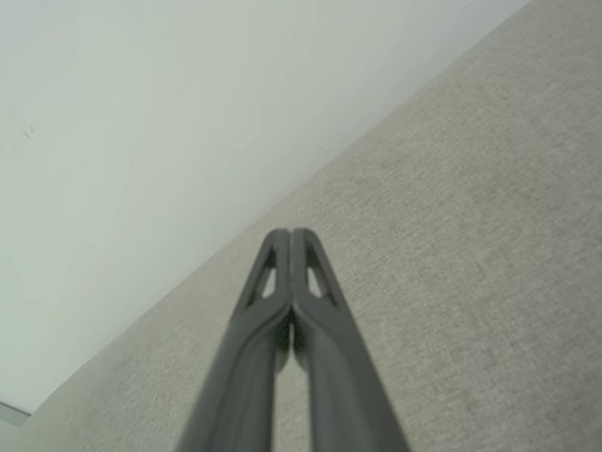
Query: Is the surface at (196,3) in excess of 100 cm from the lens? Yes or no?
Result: No.
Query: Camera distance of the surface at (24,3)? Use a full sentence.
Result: Looking through the camera, the surface at (24,3) is about 49.3 cm away.
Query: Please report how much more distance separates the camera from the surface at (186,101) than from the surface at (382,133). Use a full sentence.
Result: The front-to-back separation from the surface at (382,133) back to the surface at (186,101) is 18.0 cm.
